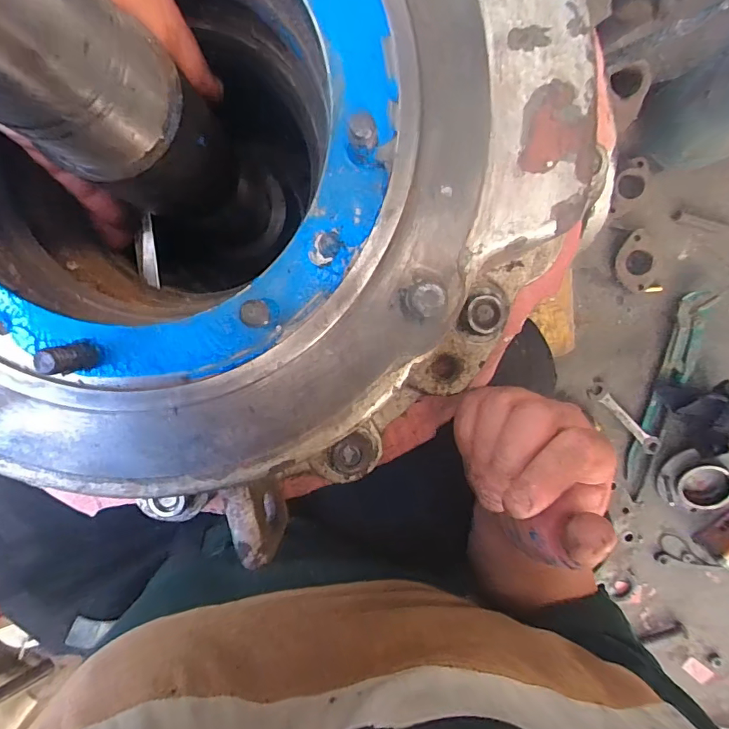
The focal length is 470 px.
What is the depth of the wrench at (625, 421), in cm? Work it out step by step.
Edge pixels: (591, 386), (657, 451)
Physical size across the view ≈ 18.3 cm
Size in pixels = √((657 − 591)² + (451 − 386)²) = 93 px
Distance = focal length × physical size / size in pixels = 470 × 18.3 / 93 = 92.5 cm
